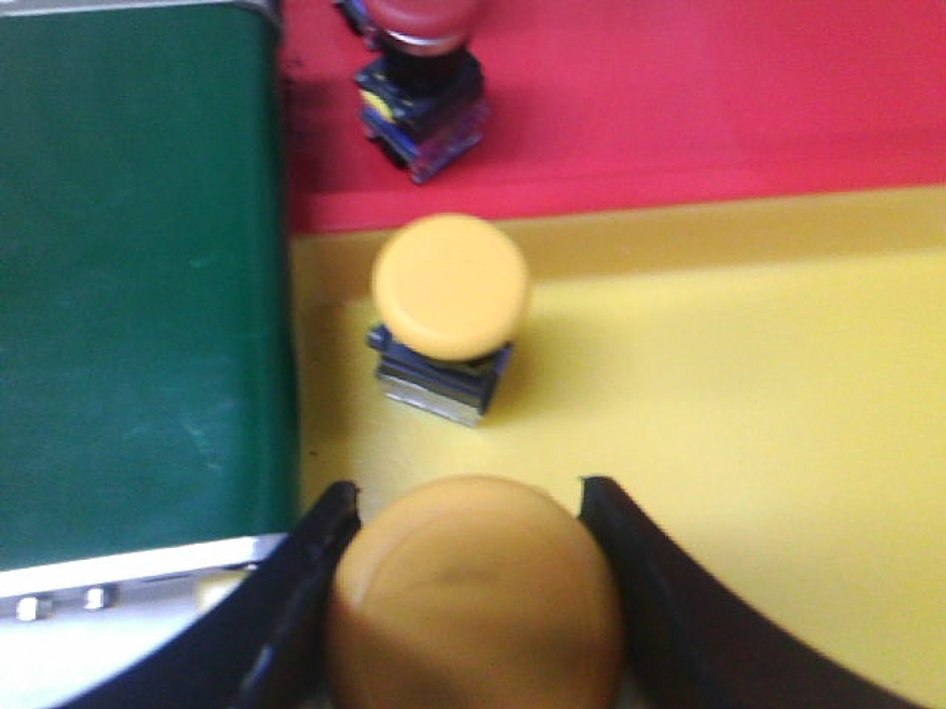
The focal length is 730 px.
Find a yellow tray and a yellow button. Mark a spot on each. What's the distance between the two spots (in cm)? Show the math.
Yellow tray: at (730, 358), depth: about 25.7 cm
Yellow button: at (451, 276), depth: about 17.6 cm
Offset across the image: about 9.9 cm
Depth offset = 25.7 - 17.6 = 8.1 cm
Distance = sqrt(offset across the image^2 + depth offset^2) = sqrt(9.9^2 + 8.1^2) = 12.8 cm
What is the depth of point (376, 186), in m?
0.271
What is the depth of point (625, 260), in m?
0.259
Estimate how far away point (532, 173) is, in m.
0.278
